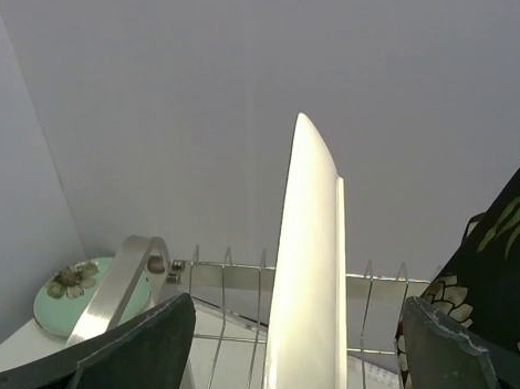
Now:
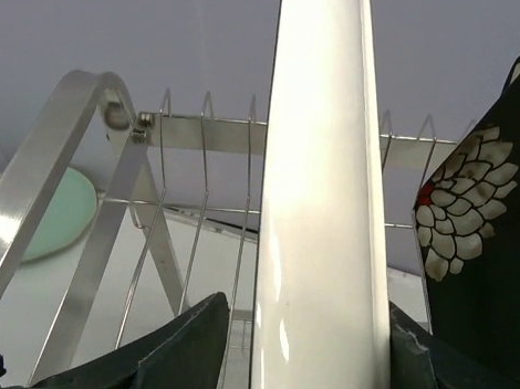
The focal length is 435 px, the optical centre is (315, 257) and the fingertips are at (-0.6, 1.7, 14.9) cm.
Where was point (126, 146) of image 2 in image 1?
[163, 286]
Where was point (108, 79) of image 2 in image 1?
[155, 241]
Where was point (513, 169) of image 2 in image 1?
[469, 309]
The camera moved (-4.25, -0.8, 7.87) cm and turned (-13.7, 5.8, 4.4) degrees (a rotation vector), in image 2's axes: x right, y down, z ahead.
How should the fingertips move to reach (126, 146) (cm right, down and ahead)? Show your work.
Same point in image 1: (163, 286)
Lens distortion: too large to triangulate
Depth by eye ≈ 28.0 cm
Right of the camera = (x − centre x) × depth / focal length = (126 − 315) × 28.0 / 435 = -12.2 cm
Down from the camera = (y − centre y) × depth / focal length = (146 − 257) × 28.0 / 435 = -7.1 cm
Offset = (right, down, depth) − fingertips = (-12.2, -7.1, 28.0) − (-0.6, 1.7, 14.9) = (-11.6, -8.8, 13.1) cm
Between the fingers? no
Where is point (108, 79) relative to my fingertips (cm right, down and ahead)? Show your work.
Same point in image 1: (155, 241)
Lens distortion: too large to triangulate
Depth by eye ≈ 24.6 cm
Right of the camera ≈ -11.8 cm
Down from the camera ≈ -10.2 cm
Offset = (right, down, depth) − fingertips = (-11.8, -10.2, 24.6) − (-0.6, 1.7, 14.9) = (-11.2, -11.9, 9.7) cm
Between the fingers? no
